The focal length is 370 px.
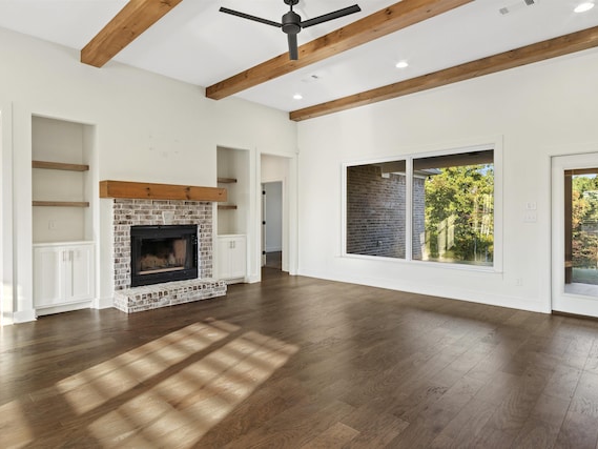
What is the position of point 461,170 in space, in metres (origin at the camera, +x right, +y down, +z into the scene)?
(2.48, -0.82, 5.61)

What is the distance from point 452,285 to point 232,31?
462cm

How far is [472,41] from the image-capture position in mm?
4413

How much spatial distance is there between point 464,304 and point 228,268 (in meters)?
3.88

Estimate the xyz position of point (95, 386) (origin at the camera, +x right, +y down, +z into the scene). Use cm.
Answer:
(-149, 118, 270)

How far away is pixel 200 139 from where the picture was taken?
6183 millimetres

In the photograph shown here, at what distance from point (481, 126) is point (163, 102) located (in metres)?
4.74

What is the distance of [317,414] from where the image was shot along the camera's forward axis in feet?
7.67

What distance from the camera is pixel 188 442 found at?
80.4 inches

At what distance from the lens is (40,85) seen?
14.9 feet

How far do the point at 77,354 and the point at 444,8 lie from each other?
4.62 metres

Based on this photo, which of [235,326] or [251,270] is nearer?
[235,326]

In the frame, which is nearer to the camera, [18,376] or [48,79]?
[18,376]

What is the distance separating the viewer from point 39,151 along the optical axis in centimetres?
492

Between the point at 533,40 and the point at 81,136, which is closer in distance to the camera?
the point at 533,40

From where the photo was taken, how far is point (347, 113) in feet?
22.7

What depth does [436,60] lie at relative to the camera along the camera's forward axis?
16.3 ft

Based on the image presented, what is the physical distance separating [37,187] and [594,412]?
20.2ft

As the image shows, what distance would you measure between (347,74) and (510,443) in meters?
4.87

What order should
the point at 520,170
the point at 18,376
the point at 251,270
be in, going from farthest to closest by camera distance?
the point at 251,270
the point at 520,170
the point at 18,376

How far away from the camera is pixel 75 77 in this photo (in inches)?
190

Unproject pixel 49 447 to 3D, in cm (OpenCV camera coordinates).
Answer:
(-134, 120, 199)

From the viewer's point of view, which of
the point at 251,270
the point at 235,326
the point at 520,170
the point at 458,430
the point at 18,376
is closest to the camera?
the point at 458,430
